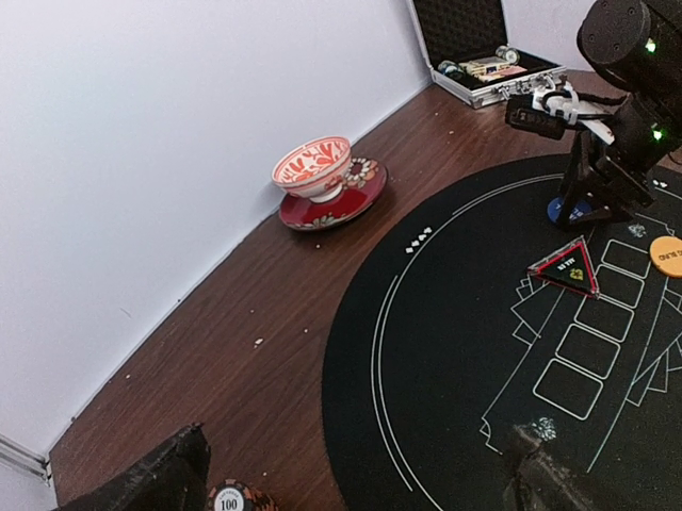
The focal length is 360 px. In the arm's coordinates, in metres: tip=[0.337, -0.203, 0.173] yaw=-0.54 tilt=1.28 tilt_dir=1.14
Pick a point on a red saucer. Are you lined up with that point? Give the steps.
Red saucer: at (361, 190)
Going straight down, the gripper lands: below the picture
Offset right in the picture: about -0.042 m
Offset up in the picture: about 0.389 m
Picture right, in the arm's axes = (cos(yaw), sin(yaw)) = (cos(-0.54), sin(-0.54)) = (0.858, -0.514)
Picture up, in the arm's axes = (-sin(yaw), cos(yaw)) = (0.514, 0.858)
Move = offset right * picture right + offset up * picture up = -0.042 * (0.858, -0.514) + 0.389 * (0.514, 0.858) = (0.164, 0.355) m
Target = tip + move = (0.337, -0.203) + (0.164, 0.355) = (0.501, 0.152) m
Length of the move = sqrt(0.164^2 + 0.355^2) = 0.391 m
Lined up (within 0.02 m)? 0.391 >= 0.02, so no
